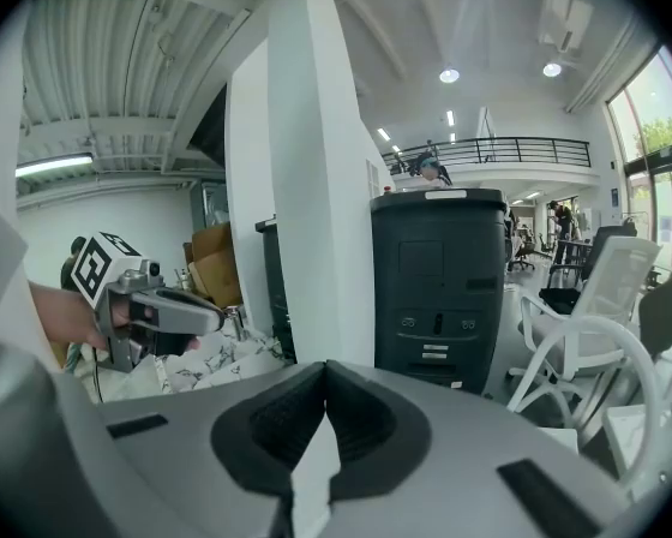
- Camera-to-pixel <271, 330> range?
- 1392mm.
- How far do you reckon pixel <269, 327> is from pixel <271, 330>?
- 42mm.
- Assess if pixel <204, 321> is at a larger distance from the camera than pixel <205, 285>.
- No.
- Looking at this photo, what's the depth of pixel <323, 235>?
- 443mm.
